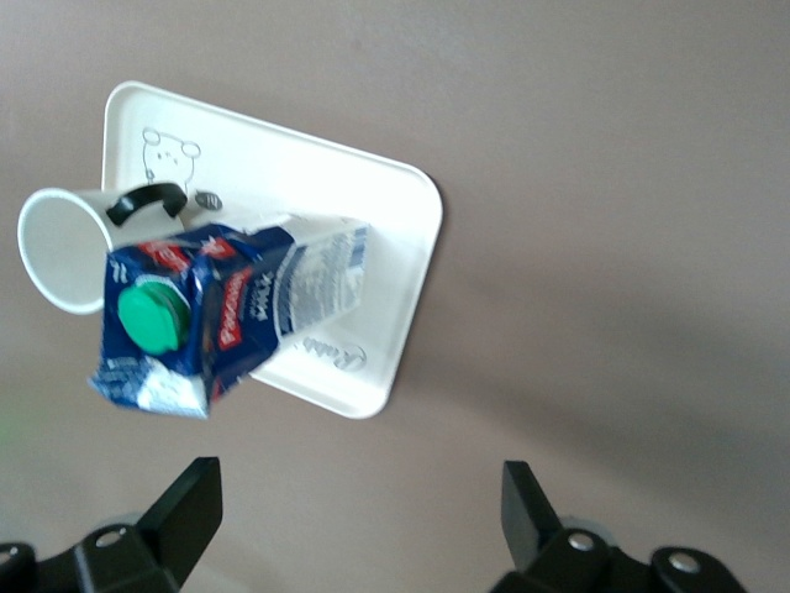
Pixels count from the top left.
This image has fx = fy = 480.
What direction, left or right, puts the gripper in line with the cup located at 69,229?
left
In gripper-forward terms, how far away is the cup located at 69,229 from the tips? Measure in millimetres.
244
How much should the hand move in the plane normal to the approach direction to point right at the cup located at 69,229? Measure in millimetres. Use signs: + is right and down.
-260, -90
